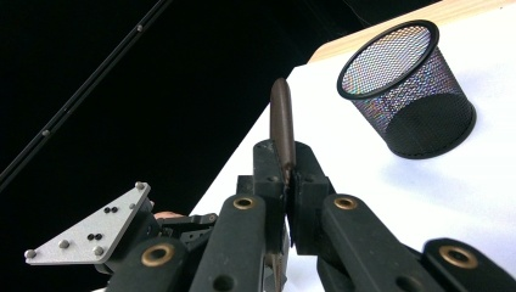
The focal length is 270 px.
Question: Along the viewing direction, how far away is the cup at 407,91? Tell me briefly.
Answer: The cup at 407,91 is at a depth of 20.7 cm.

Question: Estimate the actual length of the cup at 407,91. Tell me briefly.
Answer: The actual length of the cup at 407,91 is close to 12.7 cm.

